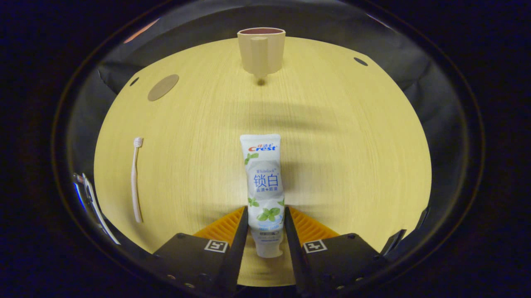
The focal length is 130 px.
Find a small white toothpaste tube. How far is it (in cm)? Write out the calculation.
Pixel: (260, 207)
Opposite edges: (248, 196), (284, 194)
Apparent span = √((284 − 248)² + (196 − 194)²) = 36 px
True span ≈ 3.4 cm
Distance = focal length × true span / apparent span = 130 × 3.4 / 36 = 12.3 cm
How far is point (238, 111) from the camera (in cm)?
17.1
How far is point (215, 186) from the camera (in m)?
0.147
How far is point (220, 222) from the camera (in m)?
0.100
